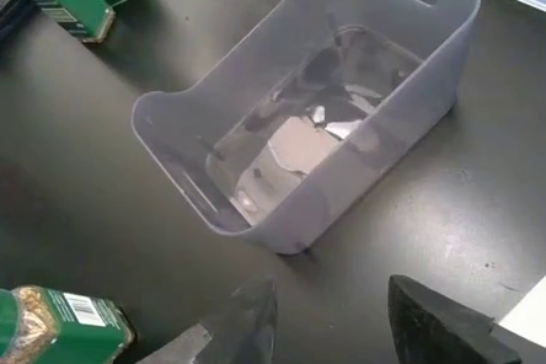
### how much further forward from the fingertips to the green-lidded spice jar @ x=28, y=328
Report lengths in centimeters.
9.5cm

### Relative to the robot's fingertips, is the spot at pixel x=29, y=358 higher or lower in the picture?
lower

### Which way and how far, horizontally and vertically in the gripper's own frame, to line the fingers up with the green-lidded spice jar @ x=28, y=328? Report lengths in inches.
left: 6.4in, down: 3.1in

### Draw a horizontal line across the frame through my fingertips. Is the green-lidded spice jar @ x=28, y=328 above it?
no

